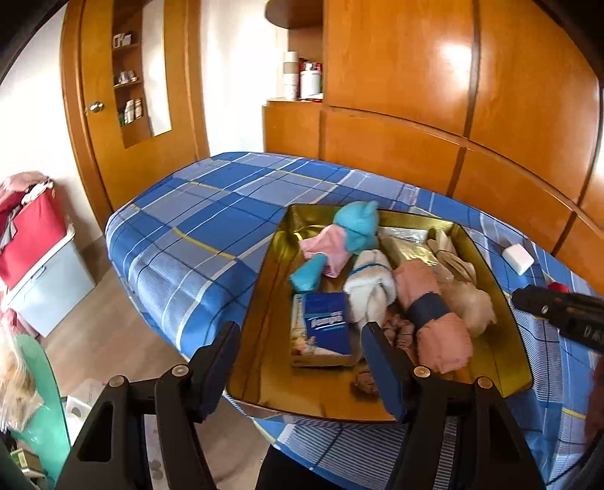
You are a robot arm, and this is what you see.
Query: Does point 467,152 appear closer to the camera than point 361,386 in this picture? Yes or no?
Result: No
Query: If you measured from the camera, would point 346,412 or point 172,176 be closer? Tell me briefly.
Result: Point 346,412, by the look of it.
Query: Is it the case that point 237,106 is closer to the camera than point 113,326? Yes or no?
Result: No
Query: How far is point 273,112 from me, looking through this camera, in inches? Tell me briefly.
Result: Around 27.2 inches.
Query: How far is point 273,112 away from point 361,386, in inches? Tell me briefly.
Result: Estimated: 32.8 inches.
